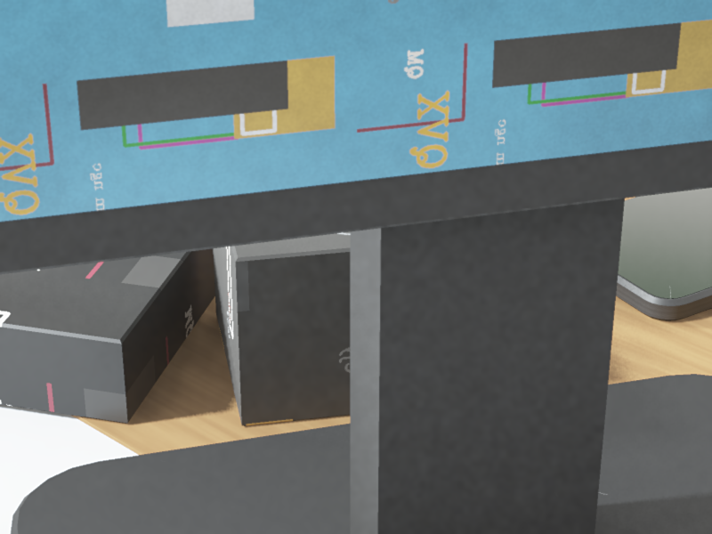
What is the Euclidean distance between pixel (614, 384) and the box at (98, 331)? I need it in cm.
They're about 15.1cm apart.
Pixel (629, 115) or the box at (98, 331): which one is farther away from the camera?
The box at (98, 331) is farther.
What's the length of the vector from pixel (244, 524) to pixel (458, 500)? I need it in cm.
It's about 6.5cm.
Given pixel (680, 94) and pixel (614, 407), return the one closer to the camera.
It's pixel (680, 94).
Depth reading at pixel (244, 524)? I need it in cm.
Its depth is about 41.4cm.
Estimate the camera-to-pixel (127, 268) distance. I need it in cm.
Around 49.6cm.
